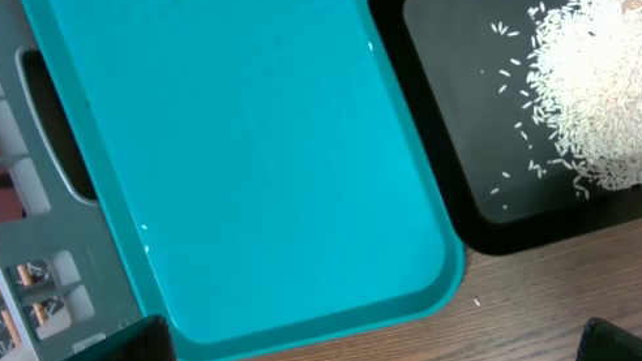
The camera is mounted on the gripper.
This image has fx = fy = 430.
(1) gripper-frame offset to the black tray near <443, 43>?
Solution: Right by 4.4 centimetres, up by 4.0 centimetres, forward by 21.6 centimetres.
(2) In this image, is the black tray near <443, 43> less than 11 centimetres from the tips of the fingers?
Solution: No.
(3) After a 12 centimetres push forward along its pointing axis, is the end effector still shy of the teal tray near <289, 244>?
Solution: Yes.
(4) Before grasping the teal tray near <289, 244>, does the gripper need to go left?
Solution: Yes.
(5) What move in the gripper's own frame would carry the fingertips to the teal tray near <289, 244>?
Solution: Left by 6.9 centimetres, down by 11.3 centimetres, forward by 21.6 centimetres.
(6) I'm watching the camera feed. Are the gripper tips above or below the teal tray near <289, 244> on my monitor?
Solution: Below.
